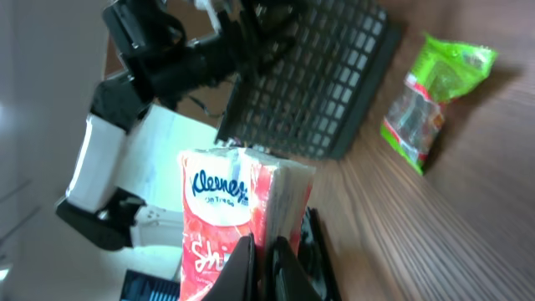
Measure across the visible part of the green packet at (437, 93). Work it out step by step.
True size ≈ 15.6 cm
Edges: (405, 158), (463, 43)
Size in pixels = √((463 - 405)² + (158 - 43)²) = 129 px
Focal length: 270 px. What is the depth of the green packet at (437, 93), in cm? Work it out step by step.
Depth = focal length · true size / size in pixels = 270 · 15.6 / 129 = 32.7 cm
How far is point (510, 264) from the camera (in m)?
0.228
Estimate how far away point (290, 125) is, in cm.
56.9
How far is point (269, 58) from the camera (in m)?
0.400
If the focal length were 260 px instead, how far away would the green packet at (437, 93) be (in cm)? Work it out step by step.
Depth = focal length · true size / size in pixels = 260 · 15.6 / 129 = 31.4 cm
